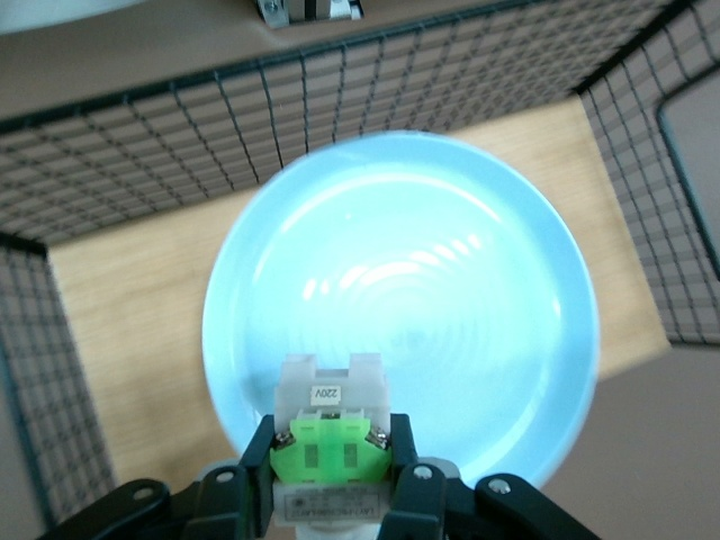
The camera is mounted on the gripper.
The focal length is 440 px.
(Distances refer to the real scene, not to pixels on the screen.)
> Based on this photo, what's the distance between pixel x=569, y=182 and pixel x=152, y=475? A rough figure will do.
0.26 meters
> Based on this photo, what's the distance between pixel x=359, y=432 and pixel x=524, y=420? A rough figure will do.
0.13 meters
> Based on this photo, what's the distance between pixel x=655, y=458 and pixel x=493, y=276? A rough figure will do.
0.31 meters
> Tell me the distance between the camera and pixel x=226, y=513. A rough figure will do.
0.09 meters
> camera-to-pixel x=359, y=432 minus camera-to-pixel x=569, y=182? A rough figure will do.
-0.11 meters
